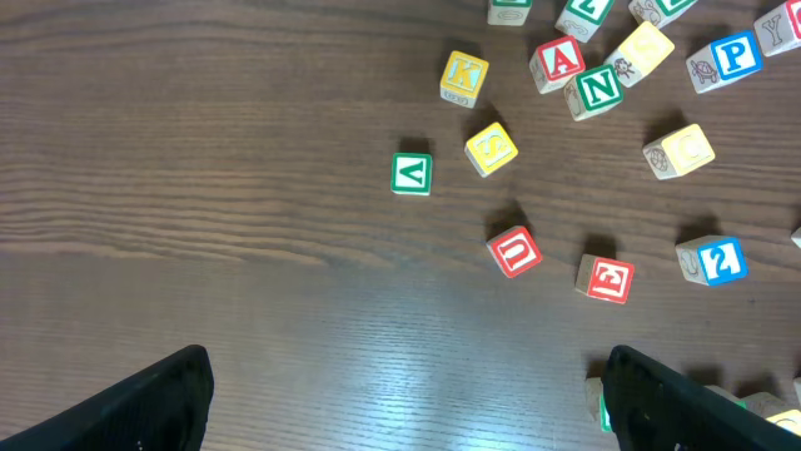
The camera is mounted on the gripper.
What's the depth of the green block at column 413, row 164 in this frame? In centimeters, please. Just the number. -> 32
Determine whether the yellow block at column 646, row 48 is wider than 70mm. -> no
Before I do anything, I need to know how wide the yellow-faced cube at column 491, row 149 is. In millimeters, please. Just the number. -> 34
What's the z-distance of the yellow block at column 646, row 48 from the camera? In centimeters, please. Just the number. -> 30
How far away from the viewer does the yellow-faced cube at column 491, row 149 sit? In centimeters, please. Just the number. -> 31
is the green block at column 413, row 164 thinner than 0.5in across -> no
